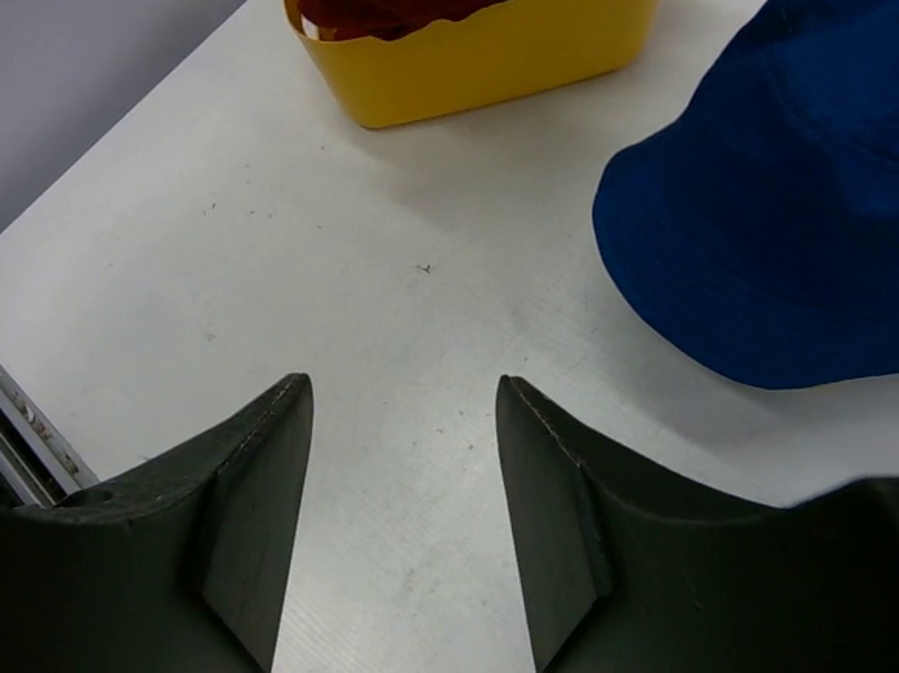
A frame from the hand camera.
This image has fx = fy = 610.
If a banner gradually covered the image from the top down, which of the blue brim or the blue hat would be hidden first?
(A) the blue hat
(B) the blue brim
(A) the blue hat
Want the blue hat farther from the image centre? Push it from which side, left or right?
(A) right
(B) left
(B) left
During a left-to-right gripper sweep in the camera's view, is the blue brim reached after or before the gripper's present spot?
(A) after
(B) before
(A) after
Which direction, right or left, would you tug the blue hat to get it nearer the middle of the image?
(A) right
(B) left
(B) left
